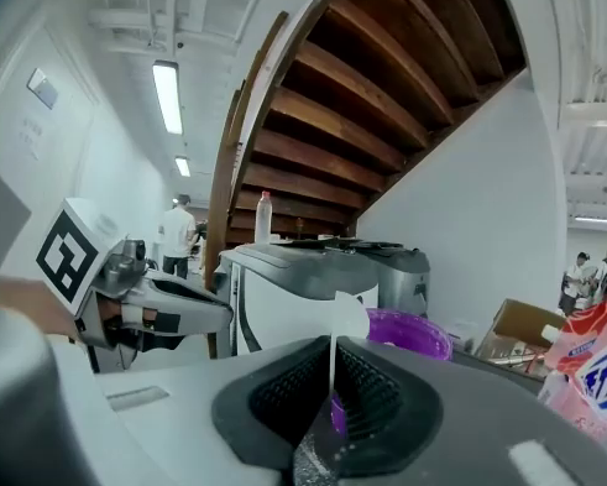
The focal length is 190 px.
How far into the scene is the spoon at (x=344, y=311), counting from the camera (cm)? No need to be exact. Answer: 12
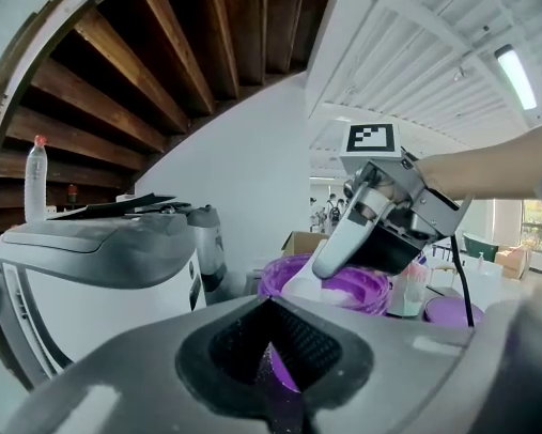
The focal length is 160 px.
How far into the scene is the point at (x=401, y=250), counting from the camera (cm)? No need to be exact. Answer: 14
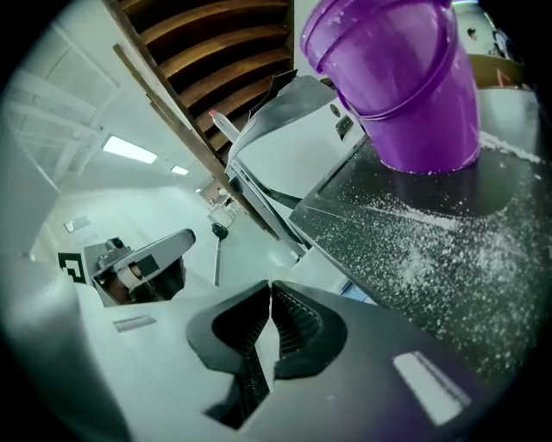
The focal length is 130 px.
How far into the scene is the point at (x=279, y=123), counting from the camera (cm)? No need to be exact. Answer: 31
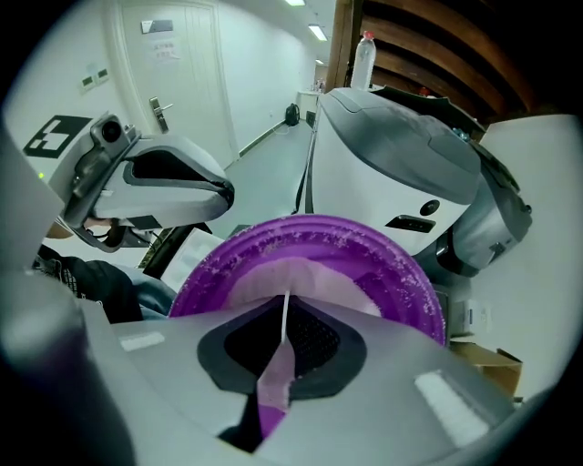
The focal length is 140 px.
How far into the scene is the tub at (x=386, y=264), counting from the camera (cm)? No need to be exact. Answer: 9
